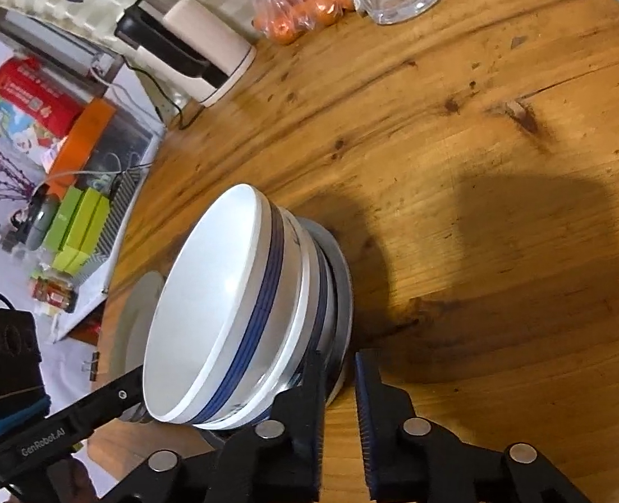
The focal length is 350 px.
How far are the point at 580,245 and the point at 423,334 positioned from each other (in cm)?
8.3

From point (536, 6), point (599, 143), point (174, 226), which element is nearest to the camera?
point (599, 143)

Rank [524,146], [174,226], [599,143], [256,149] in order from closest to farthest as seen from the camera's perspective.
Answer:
1. [599,143]
2. [524,146]
3. [256,149]
4. [174,226]

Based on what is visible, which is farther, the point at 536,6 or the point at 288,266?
the point at 536,6

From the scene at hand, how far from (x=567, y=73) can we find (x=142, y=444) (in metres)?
0.47

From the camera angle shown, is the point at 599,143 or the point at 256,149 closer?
the point at 599,143

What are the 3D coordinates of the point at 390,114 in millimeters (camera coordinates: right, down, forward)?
(57, -98, 228)

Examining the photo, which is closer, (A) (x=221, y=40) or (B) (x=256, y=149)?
(B) (x=256, y=149)

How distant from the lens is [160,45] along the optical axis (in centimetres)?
40.6

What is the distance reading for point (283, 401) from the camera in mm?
88

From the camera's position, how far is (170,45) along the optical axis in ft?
1.35

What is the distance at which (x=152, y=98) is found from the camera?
695 mm

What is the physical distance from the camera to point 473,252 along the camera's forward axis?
0.15m

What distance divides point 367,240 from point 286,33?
0.40 meters

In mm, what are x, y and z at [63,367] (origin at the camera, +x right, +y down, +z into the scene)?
(-937, 414, 1000)

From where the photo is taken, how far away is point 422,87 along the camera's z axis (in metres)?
0.22

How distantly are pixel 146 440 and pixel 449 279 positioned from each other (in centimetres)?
31.8

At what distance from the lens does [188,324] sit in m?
0.18

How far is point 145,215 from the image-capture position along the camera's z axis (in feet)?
1.78

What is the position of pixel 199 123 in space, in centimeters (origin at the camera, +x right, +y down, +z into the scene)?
(-19.6, -22.8, 56.0)

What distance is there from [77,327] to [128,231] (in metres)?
0.76

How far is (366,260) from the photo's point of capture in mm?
190

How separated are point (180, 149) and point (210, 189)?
9.77 inches
